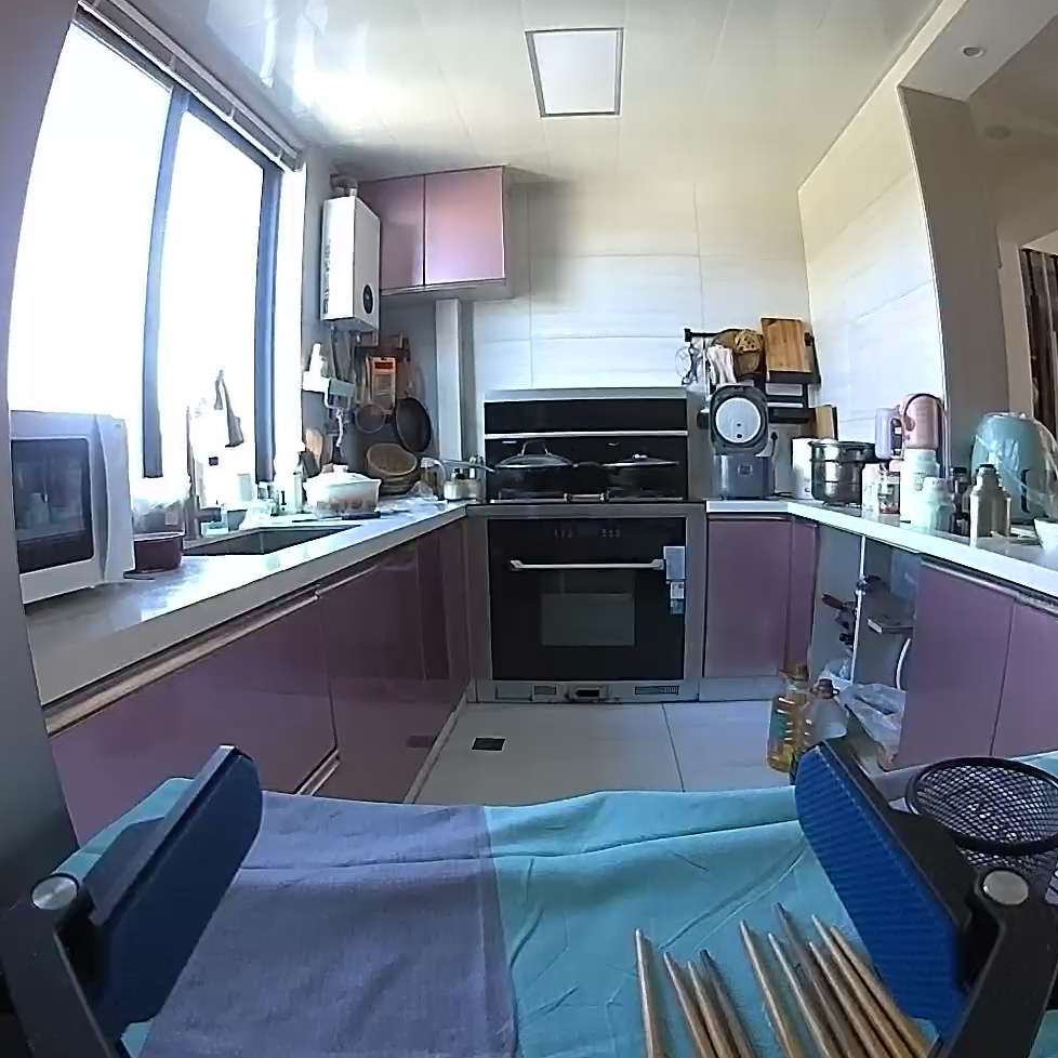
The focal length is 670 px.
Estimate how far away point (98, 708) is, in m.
0.551
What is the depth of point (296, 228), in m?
2.166
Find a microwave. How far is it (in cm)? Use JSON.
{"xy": [65, 460], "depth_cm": 71.5}
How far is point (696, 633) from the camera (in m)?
2.455
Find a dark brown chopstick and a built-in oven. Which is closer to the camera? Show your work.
Dark brown chopstick: at (648, 1007), depth ≈ 24.3 cm
Built-in oven: at (587, 602), depth ≈ 248.5 cm
Compare the depths: 24.3 < 248.5
Answer: dark brown chopstick
